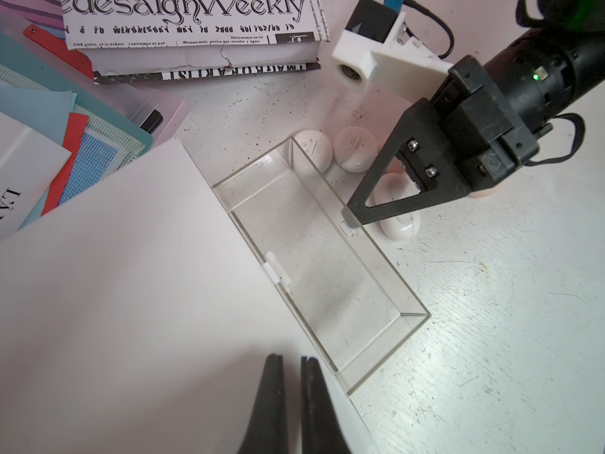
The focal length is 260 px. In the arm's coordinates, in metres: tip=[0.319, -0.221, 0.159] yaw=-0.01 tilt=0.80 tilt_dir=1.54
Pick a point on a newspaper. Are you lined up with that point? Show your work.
Newspaper: at (102, 23)
Spot straight below the gripper: (302, 341)
Offset right in the image ≈ -0.186 m
Offset up in the image ≈ 0.258 m
Image right, in the arm's axes = (cos(yaw), sin(yaw)) = (cos(-0.01), sin(-0.01)) = (1.000, -0.010)
Image up, in the arm's axes = (-sin(yaw), cos(yaw)) = (0.010, 1.000)
Move = offset right · image right + offset up · image up = -0.186 · (1.000, -0.010) + 0.258 · (0.010, 1.000) = (-0.183, 0.260) m
Goal = tip + move = (0.319, -0.221) + (-0.183, 0.260) = (0.136, 0.039) m
Distance to move = √((-0.183)² + 0.260²) = 0.318 m
Lined up (within 0.02 m)? 0.318 ≥ 0.02, so no
